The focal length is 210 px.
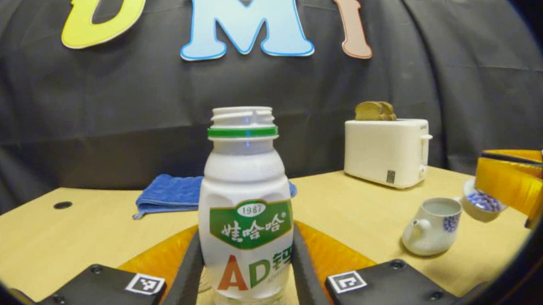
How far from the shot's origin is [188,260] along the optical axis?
9.4 centimetres

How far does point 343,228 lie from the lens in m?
0.327

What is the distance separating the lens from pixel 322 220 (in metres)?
0.365

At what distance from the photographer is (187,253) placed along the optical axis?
10.1 centimetres

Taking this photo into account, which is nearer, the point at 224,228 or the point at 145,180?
the point at 224,228

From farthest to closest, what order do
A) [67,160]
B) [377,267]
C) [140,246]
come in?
1. [67,160]
2. [140,246]
3. [377,267]

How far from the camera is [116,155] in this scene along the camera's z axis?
1.530 feet

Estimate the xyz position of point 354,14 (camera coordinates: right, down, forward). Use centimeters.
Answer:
(34.8, -58.7, 59.6)

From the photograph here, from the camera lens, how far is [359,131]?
1.719ft

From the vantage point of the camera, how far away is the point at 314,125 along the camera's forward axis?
2.003 ft

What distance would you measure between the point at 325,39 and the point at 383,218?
600mm

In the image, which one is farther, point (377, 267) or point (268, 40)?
point (268, 40)

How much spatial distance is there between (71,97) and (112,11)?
1.100 feet

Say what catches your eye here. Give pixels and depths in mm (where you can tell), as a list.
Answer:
- white toaster (386, 151): 451 mm
- wooden table (39, 237)
- white teapot (432, 226)
- white water bottle (247, 210)

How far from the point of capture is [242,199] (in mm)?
103

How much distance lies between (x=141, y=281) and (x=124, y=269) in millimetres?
19

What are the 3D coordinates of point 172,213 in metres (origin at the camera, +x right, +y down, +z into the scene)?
(-0.211, 0.156, 0.406)

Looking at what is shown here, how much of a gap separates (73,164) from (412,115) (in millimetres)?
1263
